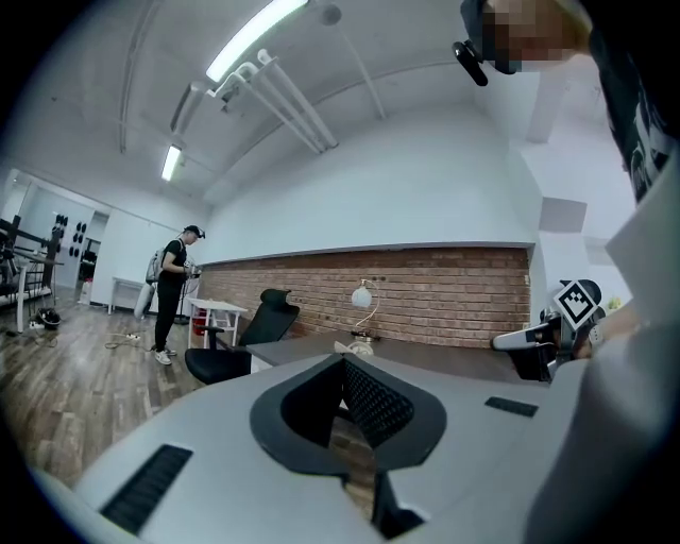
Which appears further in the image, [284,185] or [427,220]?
[284,185]

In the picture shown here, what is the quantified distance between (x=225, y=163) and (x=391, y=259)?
11.394 feet

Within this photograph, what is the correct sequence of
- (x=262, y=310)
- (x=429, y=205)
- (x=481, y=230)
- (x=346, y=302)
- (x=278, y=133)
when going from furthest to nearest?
(x=278, y=133)
(x=262, y=310)
(x=346, y=302)
(x=429, y=205)
(x=481, y=230)

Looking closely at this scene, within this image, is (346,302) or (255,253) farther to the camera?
(255,253)

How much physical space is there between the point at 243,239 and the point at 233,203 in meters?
1.425

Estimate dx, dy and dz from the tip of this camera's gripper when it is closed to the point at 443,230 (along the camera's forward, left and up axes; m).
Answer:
(0.847, -0.692, 0.340)

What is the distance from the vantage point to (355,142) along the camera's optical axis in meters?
1.544

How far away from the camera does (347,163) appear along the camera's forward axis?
1.514 metres

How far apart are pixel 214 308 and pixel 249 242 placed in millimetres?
1049

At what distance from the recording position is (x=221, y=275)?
2.711m

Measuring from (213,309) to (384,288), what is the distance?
177.0 centimetres

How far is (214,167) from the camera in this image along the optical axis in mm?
2398

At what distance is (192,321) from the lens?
2.339 metres

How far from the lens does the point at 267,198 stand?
216.0cm

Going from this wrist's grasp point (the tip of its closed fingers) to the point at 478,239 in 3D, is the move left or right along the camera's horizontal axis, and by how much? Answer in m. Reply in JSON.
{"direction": "right", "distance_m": 0.881}

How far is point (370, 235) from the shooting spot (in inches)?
47.96

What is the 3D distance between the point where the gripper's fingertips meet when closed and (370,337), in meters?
1.003

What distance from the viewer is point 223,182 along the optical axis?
2.790 meters

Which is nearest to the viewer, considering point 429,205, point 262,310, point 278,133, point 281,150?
point 429,205

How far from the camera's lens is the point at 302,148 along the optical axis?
80.91 inches

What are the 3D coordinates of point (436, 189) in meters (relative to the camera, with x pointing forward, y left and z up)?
(1.024, -0.723, 0.623)

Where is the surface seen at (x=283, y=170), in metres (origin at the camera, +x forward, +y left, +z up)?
(2.145, 0.869, 1.563)

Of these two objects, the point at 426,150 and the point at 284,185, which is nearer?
the point at 426,150

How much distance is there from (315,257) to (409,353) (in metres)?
1.205

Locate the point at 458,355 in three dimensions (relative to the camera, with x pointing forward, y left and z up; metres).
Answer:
(0.696, -0.642, -0.451)

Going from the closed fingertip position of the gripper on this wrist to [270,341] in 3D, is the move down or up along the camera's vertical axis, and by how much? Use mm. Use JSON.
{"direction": "down", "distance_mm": 510}

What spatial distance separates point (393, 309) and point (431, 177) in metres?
1.076
